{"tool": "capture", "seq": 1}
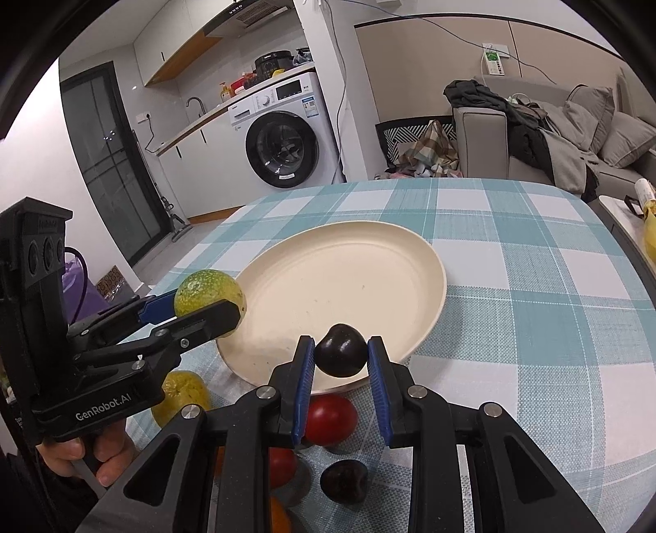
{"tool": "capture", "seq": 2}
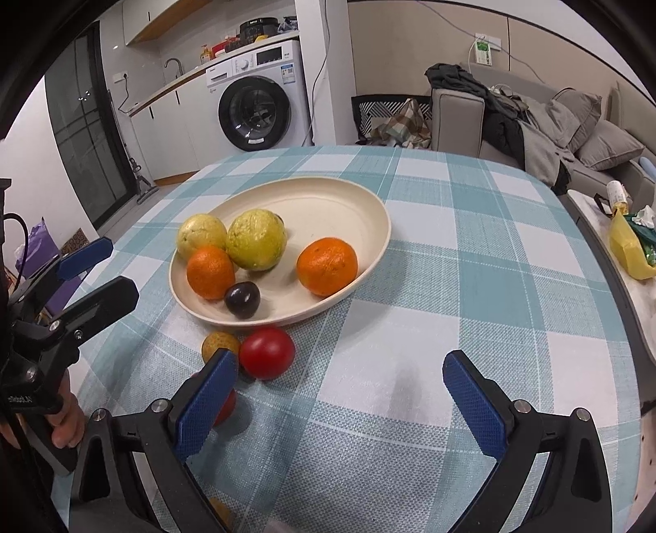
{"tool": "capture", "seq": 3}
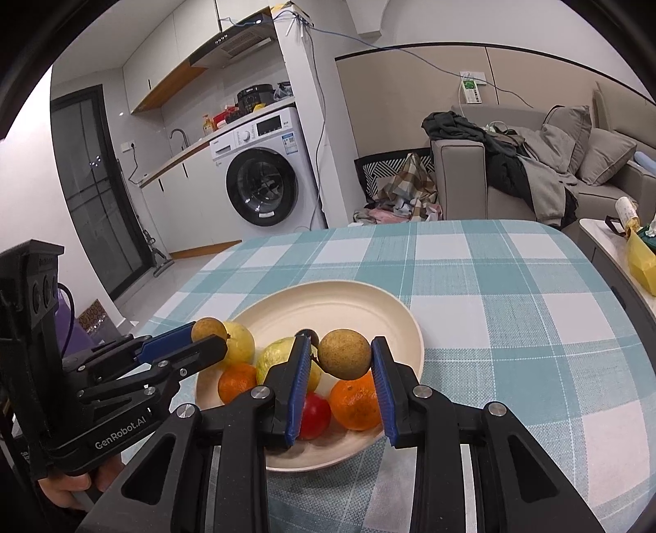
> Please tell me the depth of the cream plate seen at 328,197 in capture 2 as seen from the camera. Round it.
The distance from the camera to the cream plate seen at 328,197 in capture 2 is 11 inches.
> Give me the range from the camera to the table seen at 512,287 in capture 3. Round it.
The distance from the camera to the table seen at 512,287 in capture 3 is 9 inches.
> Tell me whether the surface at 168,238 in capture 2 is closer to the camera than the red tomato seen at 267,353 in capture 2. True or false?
False.
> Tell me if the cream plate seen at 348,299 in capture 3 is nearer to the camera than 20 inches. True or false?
True.
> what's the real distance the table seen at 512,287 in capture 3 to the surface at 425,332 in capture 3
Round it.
The distance of the table seen at 512,287 in capture 3 from the surface at 425,332 in capture 3 is about 5 inches.
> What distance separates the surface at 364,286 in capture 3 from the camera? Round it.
As far as I can tell, the surface at 364,286 in capture 3 is 10 inches from the camera.
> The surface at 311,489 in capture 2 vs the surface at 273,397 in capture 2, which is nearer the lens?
Of the surface at 311,489 in capture 2 and the surface at 273,397 in capture 2, the shallower in depth is the surface at 311,489 in capture 2.
